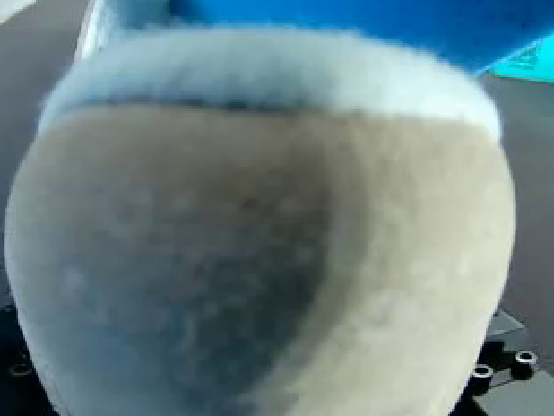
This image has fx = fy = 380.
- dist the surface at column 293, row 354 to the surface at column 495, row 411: 51 mm
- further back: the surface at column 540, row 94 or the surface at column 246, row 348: The surface at column 540, row 94
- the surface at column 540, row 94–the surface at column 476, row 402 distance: 370 mm
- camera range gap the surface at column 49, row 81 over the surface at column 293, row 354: 230 mm
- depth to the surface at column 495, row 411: 58 mm
